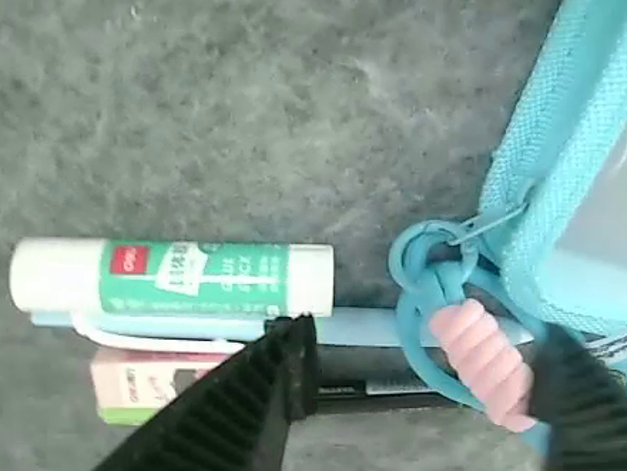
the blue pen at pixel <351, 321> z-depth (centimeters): 18.5
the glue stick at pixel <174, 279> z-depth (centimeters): 16.8
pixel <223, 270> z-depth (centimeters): 16.9
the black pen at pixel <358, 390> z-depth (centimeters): 20.1
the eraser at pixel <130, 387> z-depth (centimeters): 18.5
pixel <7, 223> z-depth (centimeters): 18.1
